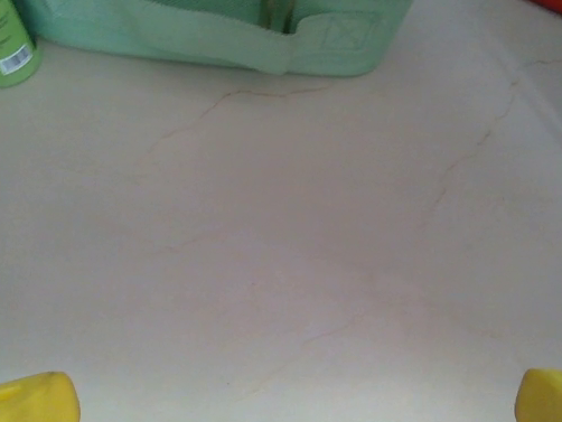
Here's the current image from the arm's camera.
Q: Calculate the end-effector-frame translation, excluding approach, that aligns the gripper with the large mint-green case at x=187, y=11. I need it in meters.
A: 0.057 to the left and 0.076 up
Q: Would a 0.26 meters advance of the TCP along its approach vector fall short of the large mint-green case at x=187, y=11?
A: no
